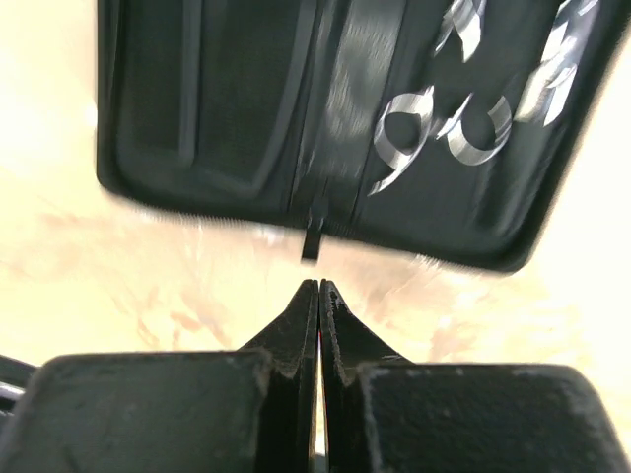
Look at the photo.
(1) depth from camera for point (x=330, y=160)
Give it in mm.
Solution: 178 millimetres.
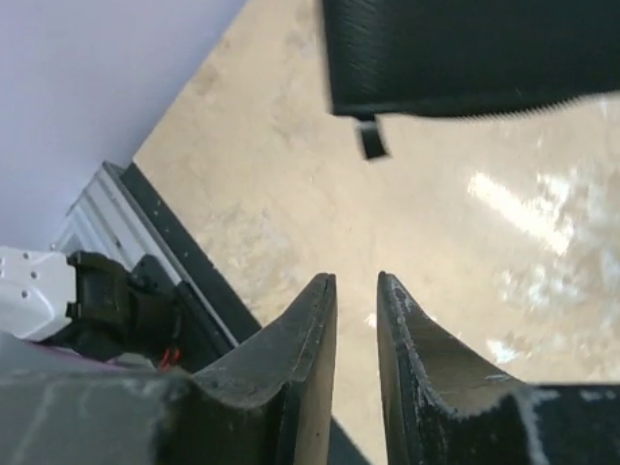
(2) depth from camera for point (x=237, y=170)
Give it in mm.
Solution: 628 millimetres.
